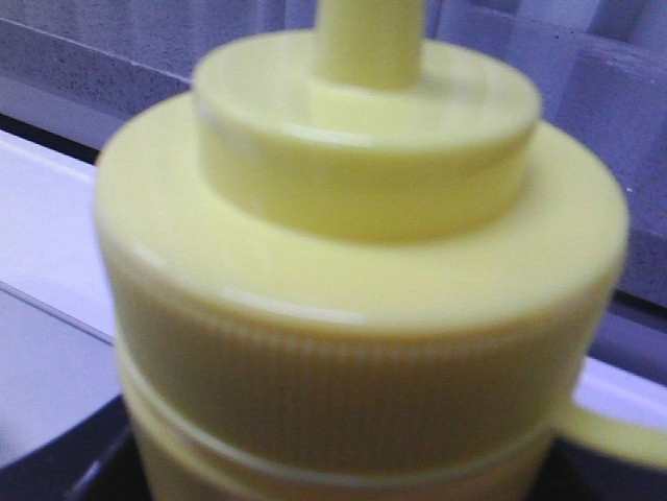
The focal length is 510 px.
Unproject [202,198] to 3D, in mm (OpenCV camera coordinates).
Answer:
(-17, -5, 70)

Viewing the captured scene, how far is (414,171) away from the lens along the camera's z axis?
6.3 cm

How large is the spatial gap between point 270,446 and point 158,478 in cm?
2.5

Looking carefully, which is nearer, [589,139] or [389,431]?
[389,431]

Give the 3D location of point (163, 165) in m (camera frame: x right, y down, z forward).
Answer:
(-0.025, -0.011, 0.077)

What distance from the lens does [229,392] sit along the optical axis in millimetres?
60

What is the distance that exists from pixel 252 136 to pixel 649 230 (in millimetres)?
282

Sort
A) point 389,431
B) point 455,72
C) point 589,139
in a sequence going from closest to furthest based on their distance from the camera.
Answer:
point 389,431 → point 455,72 → point 589,139

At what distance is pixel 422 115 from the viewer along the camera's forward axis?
0.229 ft

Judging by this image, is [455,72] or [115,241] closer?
[115,241]

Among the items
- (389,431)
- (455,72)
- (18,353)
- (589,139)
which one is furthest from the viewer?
(589,139)

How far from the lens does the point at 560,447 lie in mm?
76

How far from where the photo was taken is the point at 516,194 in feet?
0.290

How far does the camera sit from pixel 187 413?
0.217 ft

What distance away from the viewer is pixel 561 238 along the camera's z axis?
0.106 m

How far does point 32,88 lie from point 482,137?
42.1 centimetres

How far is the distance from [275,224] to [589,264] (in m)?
0.097

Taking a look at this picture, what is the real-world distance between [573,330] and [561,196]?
33 millimetres

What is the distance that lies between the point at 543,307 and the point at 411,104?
38 millimetres

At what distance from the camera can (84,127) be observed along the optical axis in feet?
1.296

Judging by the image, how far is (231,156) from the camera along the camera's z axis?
6.6 cm

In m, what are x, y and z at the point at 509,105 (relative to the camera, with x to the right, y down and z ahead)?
(0.035, -0.026, 0.100)

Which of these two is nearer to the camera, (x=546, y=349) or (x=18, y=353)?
(x=546, y=349)
